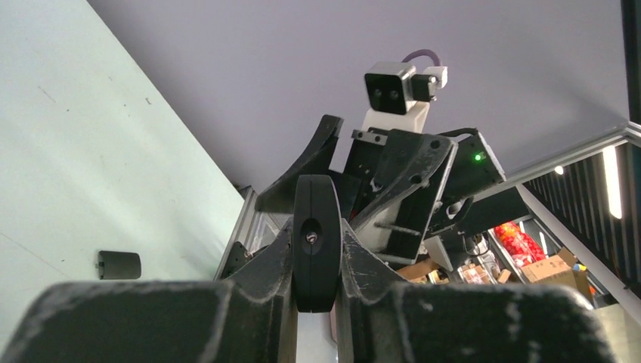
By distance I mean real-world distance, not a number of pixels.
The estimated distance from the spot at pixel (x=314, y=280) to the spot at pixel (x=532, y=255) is four thousand seven hundred twenty-three millimetres.
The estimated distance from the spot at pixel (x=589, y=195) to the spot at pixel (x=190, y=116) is three thousand nine hundred eighty-nine millimetres.
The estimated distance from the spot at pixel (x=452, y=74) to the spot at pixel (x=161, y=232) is six hundred seventy-six millimetres.
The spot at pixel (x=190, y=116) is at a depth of seven hundred eighty-five millimetres.
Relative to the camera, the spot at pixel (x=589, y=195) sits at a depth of three thousand three hundred sixteen millimetres.
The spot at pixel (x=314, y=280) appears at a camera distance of eighty-four millimetres.
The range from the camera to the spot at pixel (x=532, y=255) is three thousand nine hundred fifty millimetres.
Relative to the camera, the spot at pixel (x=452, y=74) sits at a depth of seven hundred twenty-eight millimetres.
